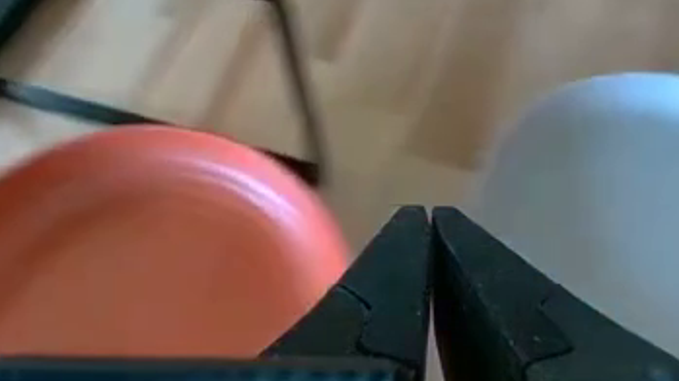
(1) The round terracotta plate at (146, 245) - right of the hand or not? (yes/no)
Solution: no
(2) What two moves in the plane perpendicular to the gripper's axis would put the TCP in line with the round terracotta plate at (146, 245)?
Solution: 4.6 inches to the left; 3.8 inches down
